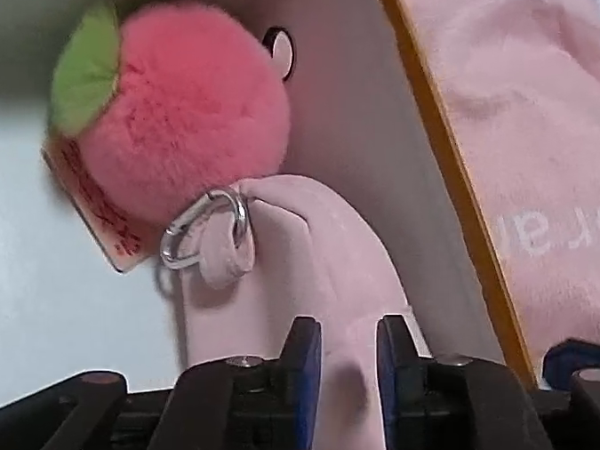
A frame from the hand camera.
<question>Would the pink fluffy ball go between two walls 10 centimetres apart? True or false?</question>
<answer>true</answer>
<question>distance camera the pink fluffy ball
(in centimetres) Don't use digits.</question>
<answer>twenty-two centimetres</answer>
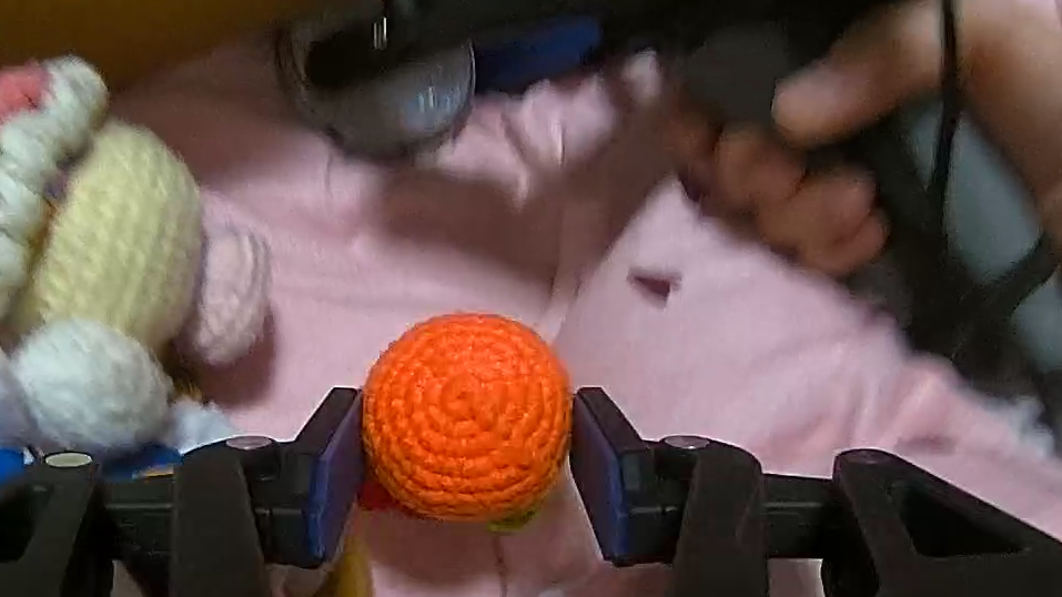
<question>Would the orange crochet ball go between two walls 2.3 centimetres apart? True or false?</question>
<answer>false</answer>
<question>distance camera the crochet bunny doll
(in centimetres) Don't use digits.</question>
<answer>fourteen centimetres</answer>
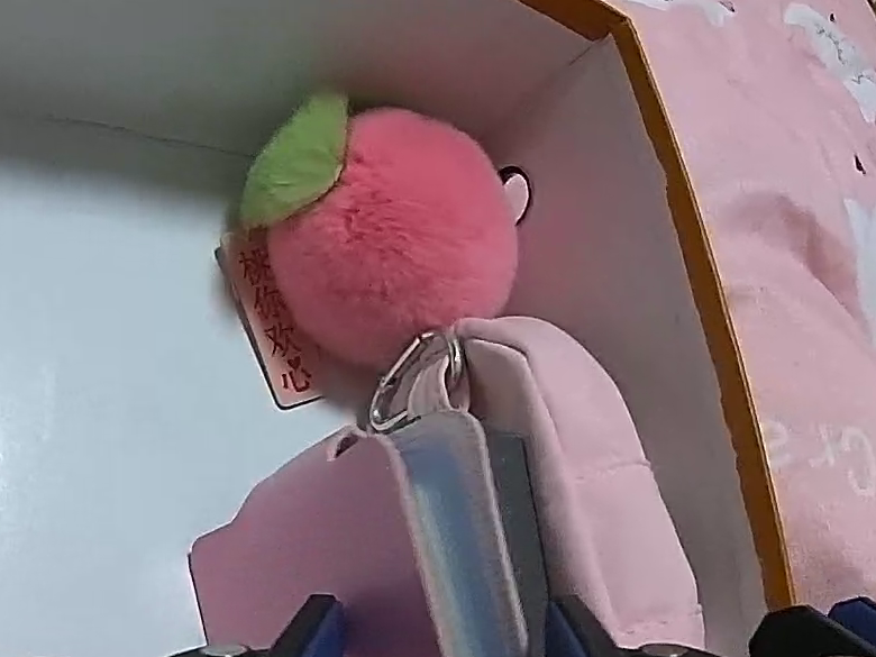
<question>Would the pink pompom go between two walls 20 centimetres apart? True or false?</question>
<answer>true</answer>
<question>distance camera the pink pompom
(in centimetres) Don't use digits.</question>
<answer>twenty-four centimetres</answer>
